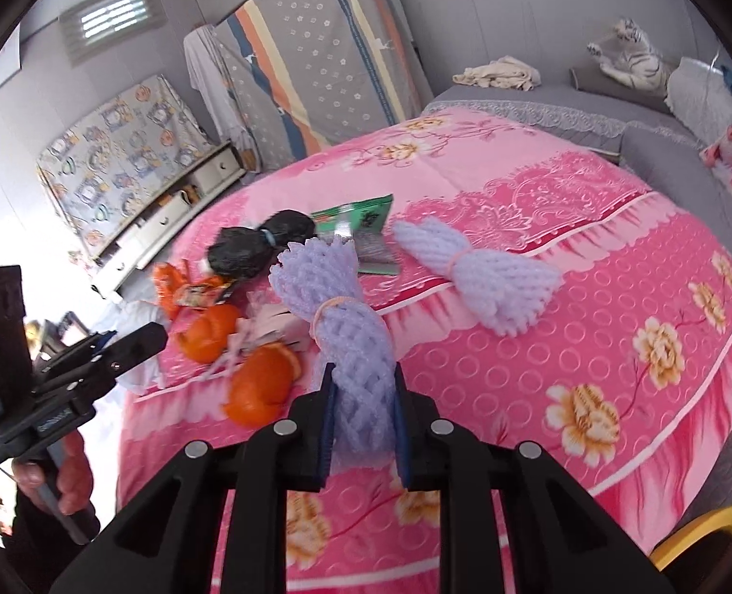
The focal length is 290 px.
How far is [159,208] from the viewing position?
2088 mm

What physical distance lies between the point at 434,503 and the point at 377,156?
0.480m

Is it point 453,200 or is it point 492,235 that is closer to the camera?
point 492,235

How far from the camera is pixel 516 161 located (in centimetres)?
32.5

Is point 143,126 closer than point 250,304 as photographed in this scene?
No

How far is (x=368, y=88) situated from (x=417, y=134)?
5.016 feet

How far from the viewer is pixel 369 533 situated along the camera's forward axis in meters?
0.115

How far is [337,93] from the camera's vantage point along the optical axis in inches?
66.64

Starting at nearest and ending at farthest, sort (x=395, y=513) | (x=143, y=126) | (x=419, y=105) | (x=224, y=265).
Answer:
(x=395, y=513), (x=224, y=265), (x=419, y=105), (x=143, y=126)

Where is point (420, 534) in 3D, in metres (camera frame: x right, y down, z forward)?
(0.028, 0.118, 0.108)

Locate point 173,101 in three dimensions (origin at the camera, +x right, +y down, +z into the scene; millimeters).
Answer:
(-1868, -1907, 1908)

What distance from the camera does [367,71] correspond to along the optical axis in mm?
1482

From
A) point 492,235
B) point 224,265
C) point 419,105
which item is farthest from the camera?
point 419,105

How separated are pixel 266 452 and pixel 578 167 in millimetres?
417

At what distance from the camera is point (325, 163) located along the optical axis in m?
0.512

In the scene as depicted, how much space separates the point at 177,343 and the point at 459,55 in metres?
2.346

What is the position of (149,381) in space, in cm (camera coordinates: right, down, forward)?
(-15.2, 6.0, 15.9)

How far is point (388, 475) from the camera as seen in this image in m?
0.138

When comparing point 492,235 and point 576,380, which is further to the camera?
point 492,235

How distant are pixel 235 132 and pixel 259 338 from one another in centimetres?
298.9

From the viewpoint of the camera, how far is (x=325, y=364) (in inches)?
4.49

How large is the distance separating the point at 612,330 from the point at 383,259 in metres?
0.196

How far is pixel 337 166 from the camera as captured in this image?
0.478 meters
